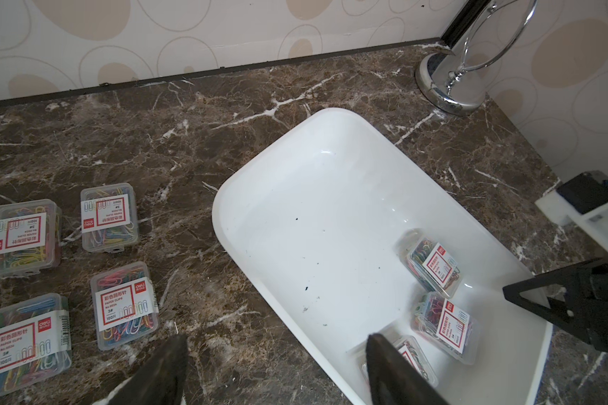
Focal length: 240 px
Along where the gripper points, the separation between its tips and the label located at (x=35, y=338) is 8.2 cm.
With respect to the fingers, the large shallow white plastic tray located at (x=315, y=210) is located on the right.
In the pointing direction, the distance still to close between the jaws and the large shallow white plastic tray is 23.9 cm.
Aligning the TCP with the label located at (x=35, y=338) requires a shift to the left.
